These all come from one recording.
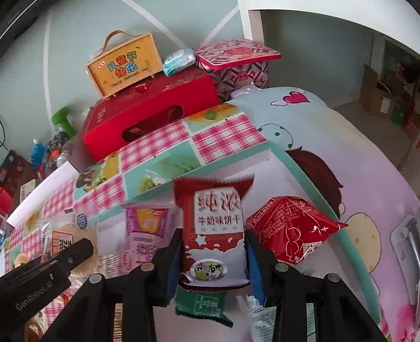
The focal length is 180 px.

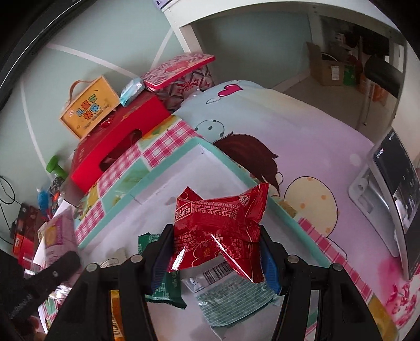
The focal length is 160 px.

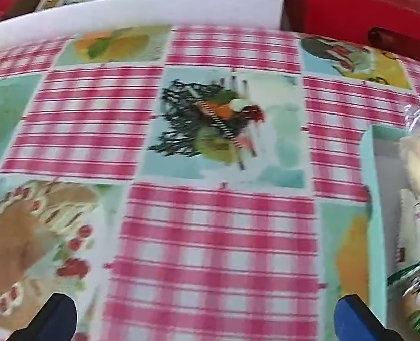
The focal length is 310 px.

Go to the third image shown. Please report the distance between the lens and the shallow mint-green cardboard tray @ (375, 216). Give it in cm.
About 16.7 centimeters from the camera.
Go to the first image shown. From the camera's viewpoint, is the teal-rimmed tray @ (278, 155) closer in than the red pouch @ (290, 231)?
No.
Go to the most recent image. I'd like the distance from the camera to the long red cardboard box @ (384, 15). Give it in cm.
About 32.9 centimeters from the camera.
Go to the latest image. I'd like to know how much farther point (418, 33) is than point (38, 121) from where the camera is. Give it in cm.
Point (418, 33) sits 8.8 centimeters further back.
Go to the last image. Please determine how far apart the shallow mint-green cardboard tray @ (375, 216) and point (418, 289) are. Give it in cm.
~5.3 centimeters
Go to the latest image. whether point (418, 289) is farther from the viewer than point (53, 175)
No.
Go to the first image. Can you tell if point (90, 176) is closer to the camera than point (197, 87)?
Yes.
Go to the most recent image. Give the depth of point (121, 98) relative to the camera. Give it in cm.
Approximately 25.2 centimeters.
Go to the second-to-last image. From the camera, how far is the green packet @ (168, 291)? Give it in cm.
Roughly 11.7 centimeters.
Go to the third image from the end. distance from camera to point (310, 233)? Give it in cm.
Its depth is about 10.6 centimeters.
